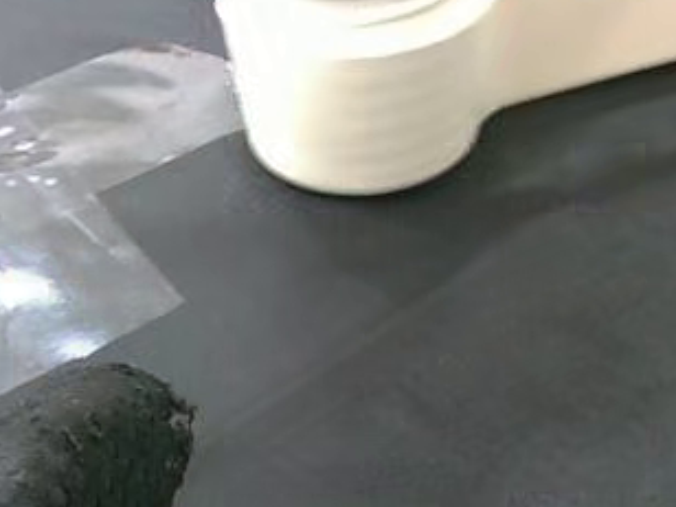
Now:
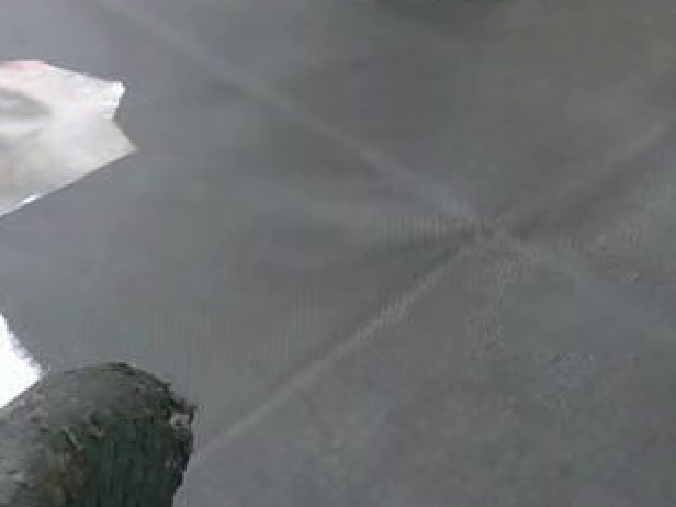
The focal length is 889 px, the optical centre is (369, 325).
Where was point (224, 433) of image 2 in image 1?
[335, 353]
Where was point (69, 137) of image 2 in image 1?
[199, 108]
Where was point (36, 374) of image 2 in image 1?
[174, 299]
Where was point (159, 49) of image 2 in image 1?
hidden
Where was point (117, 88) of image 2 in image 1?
hidden
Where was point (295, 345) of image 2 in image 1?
[396, 286]
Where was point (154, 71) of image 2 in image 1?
hidden
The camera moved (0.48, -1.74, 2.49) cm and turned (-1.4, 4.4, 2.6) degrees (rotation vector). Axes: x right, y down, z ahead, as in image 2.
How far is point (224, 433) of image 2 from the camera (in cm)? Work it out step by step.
In image 1: (335, 353)
Lens distortion: small
Corrected for the turn = (335, 353) rotated by (1.4, -4.4, -2.6) degrees = (267, 334)
Parallax in y = 334 - 433 = -99 px
Pixels from centre = 334 - 325 = 9 px
Depth = (focal length * move down - pixels from centre * move ahead) / parallax = (889 * (-1.74) - 9 * 2.49) / (-99) = (-1546.86 - 22.41) / (-99) = -1569.27 / (-99) = 15.9 cm
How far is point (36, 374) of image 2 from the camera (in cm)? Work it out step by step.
In image 1: (174, 299)
Lens distortion: small
Corrected for the turn = (174, 299) rotated by (1.4, -4.4, -2.6) degrees = (99, 287)
Parallax in y = 287 - 374 = -87 px
Pixels from centre = 287 - 325 = -38 px
Depth = (focal length * move down - pixels from centre * move ahead) / parallax = (889 * (-1.74) - (-38) * 2.49) / (-87) = (-1546.86 - (-94.62)) / (-87) = -1452.24 / (-87) = 16.7 cm
